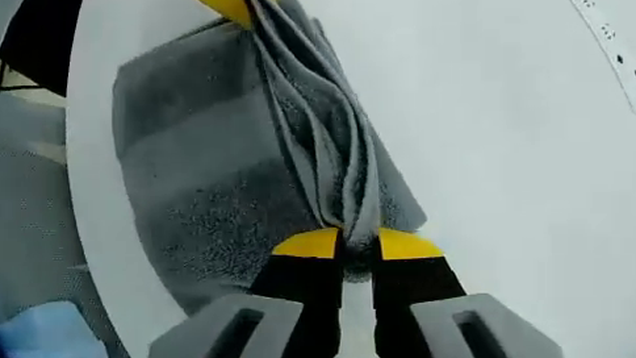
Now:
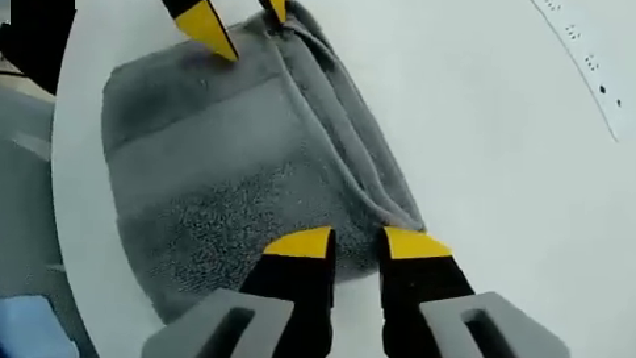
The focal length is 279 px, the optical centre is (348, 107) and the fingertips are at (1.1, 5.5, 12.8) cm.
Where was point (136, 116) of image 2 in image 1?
[145, 115]
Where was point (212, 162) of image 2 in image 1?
[221, 159]
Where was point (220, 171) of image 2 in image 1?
[229, 168]
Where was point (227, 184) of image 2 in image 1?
[237, 181]
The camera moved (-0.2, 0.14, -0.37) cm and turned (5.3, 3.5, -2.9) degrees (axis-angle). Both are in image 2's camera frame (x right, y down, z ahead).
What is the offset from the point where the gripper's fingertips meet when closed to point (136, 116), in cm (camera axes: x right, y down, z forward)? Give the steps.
Same point in image 1: (145, 115)
Lens distortion: too large to triangulate
Depth by eye ≈ 14.4 cm
Right of the camera ≈ -14.0 cm
Down from the camera ≈ 0.6 cm
From the fingertips = (right, down, depth) - fingertips = (-14.0, 0.6, 14.4) - (1.1, 5.5, 12.8) = (-15.1, -4.9, 1.6) cm
If I closed now, would that point be between the fingertips? no
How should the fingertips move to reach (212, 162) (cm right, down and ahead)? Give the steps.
Same point in image 1: (221, 159)
Lens distortion: too large to triangulate
Depth by eye ≈ 14.0 cm
Right of the camera ≈ -7.6 cm
Down from the camera ≈ 3.1 cm
From the fingertips = (right, down, depth) - fingertips = (-7.6, 3.1, 14.0) - (1.1, 5.5, 12.8) = (-8.7, -2.4, 1.2) cm
If I closed now, would that point be between the fingertips? no
